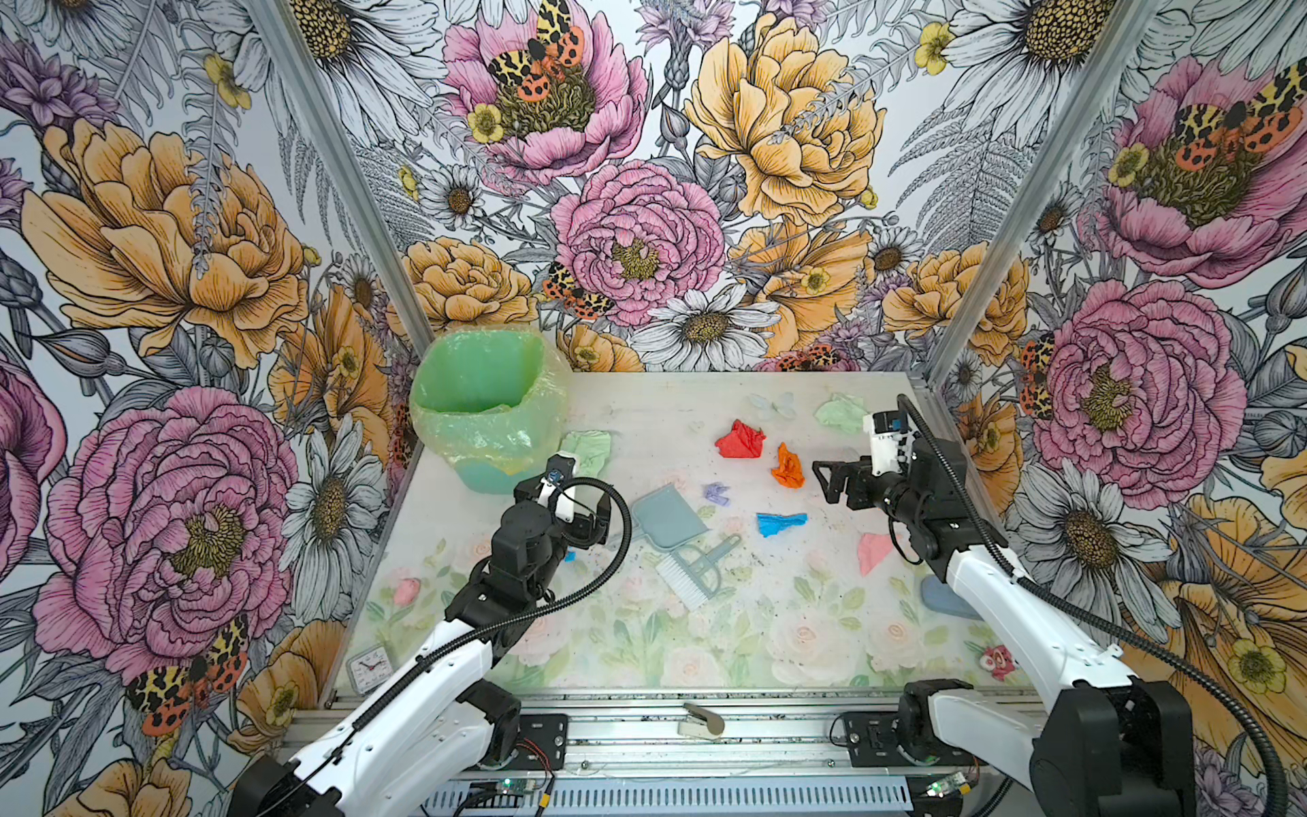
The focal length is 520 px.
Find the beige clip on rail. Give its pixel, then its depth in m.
(704, 723), 0.754 m
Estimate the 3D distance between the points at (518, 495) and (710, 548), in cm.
39.1
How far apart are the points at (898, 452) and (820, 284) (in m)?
0.488
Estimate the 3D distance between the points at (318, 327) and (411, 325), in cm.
27.6
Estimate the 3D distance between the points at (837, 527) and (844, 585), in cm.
11.4
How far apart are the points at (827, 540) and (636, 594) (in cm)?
37.5
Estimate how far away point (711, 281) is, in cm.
107.5
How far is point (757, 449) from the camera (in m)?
1.081
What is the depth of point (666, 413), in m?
1.174
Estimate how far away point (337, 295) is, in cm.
87.5
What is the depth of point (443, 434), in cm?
80.7
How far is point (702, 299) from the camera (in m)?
1.103
